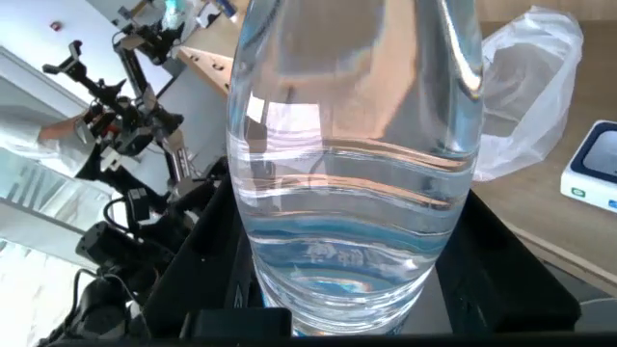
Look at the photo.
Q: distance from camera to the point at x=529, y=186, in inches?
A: 21.6
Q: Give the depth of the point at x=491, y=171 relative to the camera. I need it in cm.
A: 57.4
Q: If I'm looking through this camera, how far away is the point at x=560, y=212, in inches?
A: 19.7
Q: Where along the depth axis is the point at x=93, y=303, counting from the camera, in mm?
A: 488
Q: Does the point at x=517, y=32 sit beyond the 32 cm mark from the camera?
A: Yep
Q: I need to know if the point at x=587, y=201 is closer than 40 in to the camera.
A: Yep
